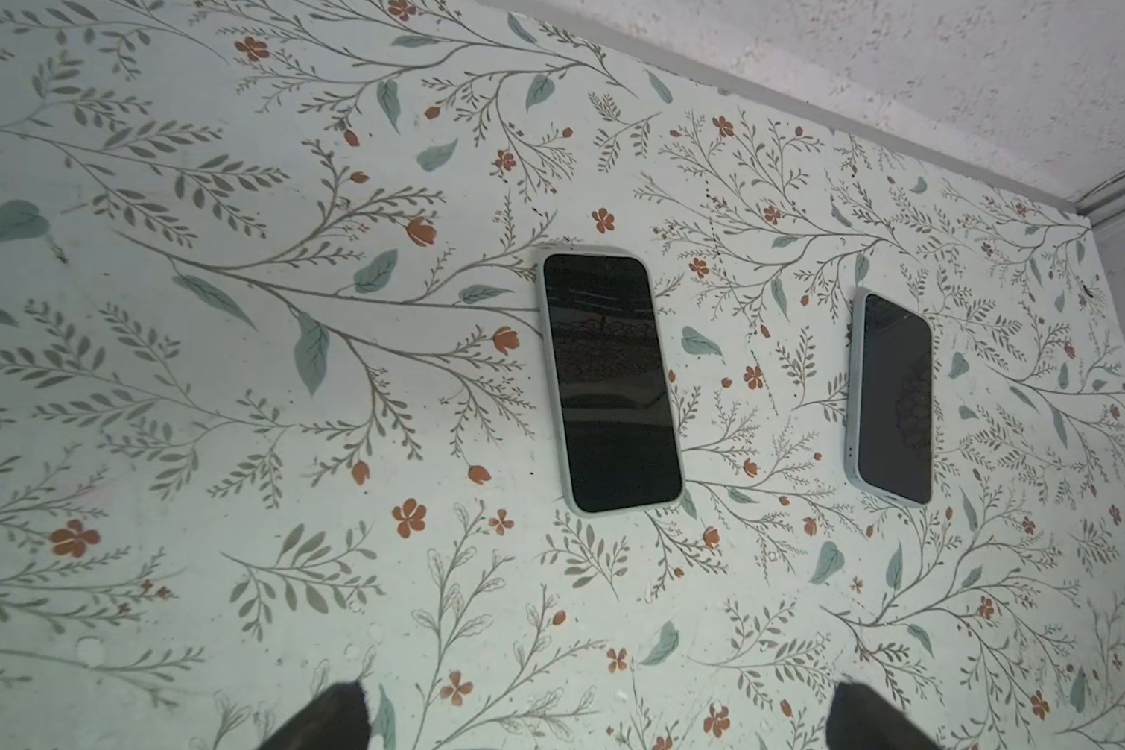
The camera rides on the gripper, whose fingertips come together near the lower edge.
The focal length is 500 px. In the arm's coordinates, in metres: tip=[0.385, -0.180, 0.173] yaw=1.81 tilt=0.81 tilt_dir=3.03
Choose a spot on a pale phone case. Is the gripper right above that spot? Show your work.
Pale phone case: pixel (552, 331)
Where the gripper would land: (476, 632)
Gap right in the picture ≈ 0.032 m
Gap up in the picture ≈ 0.152 m
Picture right, in the arm's axes = (cos(yaw), sin(yaw)) = (cos(1.81), sin(1.81)) = (-0.237, 0.972)
Picture up, in the arm's axes = (-sin(yaw), cos(yaw)) = (-0.972, -0.237)
Move = gap right × picture right + gap up × picture up = 0.032 × (-0.237, 0.972) + 0.152 × (-0.972, -0.237) = (-0.155, -0.005) m
New position = tip + move = (0.385, -0.180) + (-0.155, -0.005) = (0.230, -0.185) m
Distance to move = √((-0.155)² + (-0.005)²) = 0.155 m
Lined up (within 0.02 m)? 0.155 ≥ 0.02, so no
